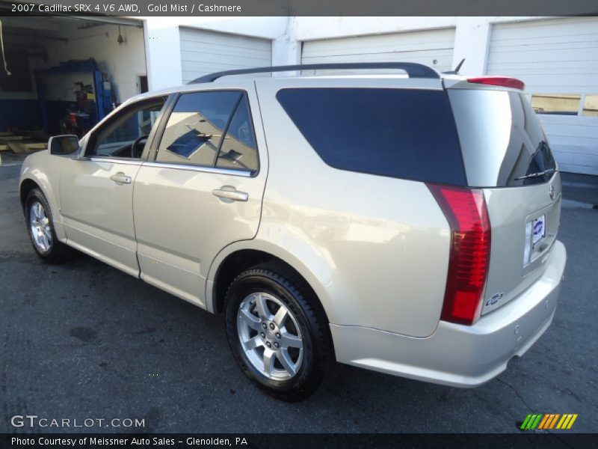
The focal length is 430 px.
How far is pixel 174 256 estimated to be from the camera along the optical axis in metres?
2.95

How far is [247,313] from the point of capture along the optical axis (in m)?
2.61

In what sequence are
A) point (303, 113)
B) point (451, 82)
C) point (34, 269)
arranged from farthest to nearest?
point (34, 269)
point (303, 113)
point (451, 82)

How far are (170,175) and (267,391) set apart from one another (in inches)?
59.6

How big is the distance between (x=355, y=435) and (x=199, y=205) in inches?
62.4

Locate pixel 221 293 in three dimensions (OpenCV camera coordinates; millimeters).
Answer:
(-506, 452, 2836)

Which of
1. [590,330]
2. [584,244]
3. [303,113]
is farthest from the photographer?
[584,244]

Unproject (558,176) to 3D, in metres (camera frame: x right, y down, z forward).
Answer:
(1.54, -0.28, 2.57)

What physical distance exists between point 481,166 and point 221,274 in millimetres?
1636

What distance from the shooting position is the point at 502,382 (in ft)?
9.09

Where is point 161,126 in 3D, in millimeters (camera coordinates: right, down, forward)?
(-995, -709, 3129)

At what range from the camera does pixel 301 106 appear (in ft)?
7.80

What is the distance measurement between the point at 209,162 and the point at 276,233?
2.50ft

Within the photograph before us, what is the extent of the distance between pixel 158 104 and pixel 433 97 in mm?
2125

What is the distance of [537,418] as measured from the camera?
2455mm

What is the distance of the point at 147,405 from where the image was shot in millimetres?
2479

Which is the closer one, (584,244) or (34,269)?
(34,269)

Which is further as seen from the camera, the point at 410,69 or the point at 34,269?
the point at 34,269

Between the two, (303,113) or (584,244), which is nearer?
(303,113)

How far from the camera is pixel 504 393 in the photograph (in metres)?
2.66

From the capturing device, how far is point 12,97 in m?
17.0

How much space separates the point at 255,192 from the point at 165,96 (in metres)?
1.30

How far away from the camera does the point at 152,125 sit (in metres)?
3.23
